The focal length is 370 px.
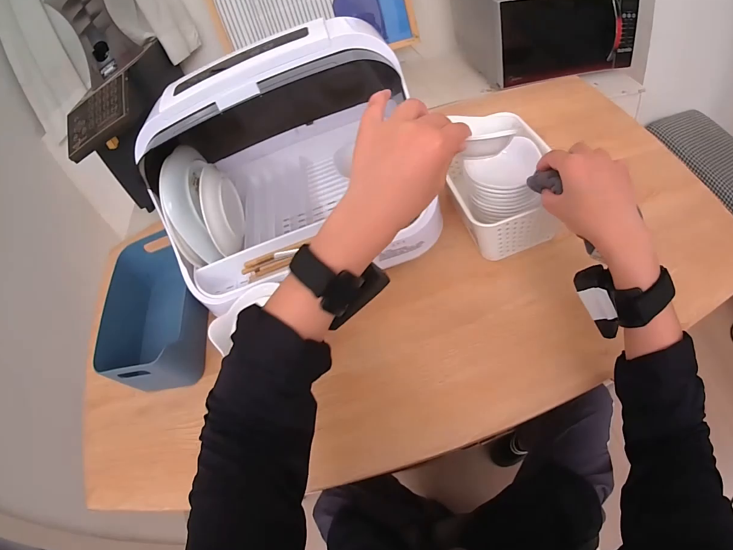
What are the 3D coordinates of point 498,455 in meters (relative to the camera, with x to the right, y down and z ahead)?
(0.385, 0.564, 0.995)

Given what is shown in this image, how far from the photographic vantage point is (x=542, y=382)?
1.177 ft

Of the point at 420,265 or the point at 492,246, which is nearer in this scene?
the point at 492,246

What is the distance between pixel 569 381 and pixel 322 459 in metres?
0.286

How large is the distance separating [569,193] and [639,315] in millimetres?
124

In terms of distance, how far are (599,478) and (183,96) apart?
0.800 m

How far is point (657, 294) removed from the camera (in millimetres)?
230

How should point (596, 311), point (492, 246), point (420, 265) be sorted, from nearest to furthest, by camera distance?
point (596, 311) → point (492, 246) → point (420, 265)

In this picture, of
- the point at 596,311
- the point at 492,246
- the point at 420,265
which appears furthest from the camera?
the point at 420,265

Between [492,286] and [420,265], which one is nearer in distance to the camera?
[492,286]

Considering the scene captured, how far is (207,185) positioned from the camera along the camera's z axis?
459 millimetres

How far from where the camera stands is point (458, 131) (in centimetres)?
28.4

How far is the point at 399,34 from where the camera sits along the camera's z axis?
91.3 cm

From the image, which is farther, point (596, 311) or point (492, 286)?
point (492, 286)

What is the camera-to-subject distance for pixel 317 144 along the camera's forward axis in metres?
0.606

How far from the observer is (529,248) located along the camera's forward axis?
0.453m

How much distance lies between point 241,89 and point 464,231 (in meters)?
0.340

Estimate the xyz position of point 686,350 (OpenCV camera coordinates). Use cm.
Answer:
(27.7, 7.3, 23.2)

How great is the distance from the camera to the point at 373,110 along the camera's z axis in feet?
0.938

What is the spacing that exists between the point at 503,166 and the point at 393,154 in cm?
23.4

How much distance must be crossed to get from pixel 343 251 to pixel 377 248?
27 millimetres

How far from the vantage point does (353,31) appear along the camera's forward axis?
0.373 metres

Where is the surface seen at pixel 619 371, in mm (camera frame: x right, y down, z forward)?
(235, 97, 284)
